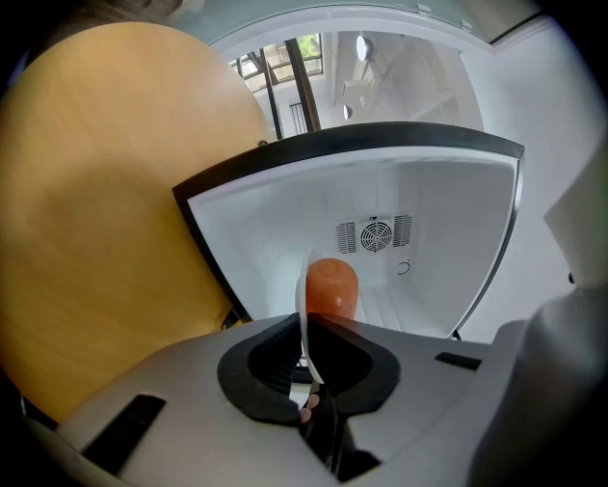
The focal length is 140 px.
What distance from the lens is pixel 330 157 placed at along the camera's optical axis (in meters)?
0.109

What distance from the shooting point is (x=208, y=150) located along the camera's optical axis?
220 mm

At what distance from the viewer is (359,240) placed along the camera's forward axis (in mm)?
365

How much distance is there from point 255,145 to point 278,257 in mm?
372

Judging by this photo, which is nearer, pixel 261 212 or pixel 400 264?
pixel 261 212

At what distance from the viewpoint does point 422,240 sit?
1.068 feet

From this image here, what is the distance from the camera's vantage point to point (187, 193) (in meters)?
0.136

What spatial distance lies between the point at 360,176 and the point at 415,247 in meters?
0.252

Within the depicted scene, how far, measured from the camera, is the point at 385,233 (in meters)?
0.344

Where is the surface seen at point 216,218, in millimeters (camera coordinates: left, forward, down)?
(115, 173, -33)

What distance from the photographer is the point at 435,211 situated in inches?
10.11

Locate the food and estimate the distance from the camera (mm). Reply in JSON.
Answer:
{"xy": [332, 285], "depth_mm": 111}

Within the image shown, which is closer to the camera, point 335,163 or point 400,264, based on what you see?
point 335,163

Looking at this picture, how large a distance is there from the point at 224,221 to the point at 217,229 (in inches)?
0.70

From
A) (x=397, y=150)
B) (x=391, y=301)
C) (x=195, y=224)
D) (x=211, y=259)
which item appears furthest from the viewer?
(x=391, y=301)

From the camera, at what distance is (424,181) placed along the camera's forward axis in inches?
10.54

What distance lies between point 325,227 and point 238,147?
0.308 metres

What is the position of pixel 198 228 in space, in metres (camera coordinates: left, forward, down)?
(0.132, 0.157, -0.019)
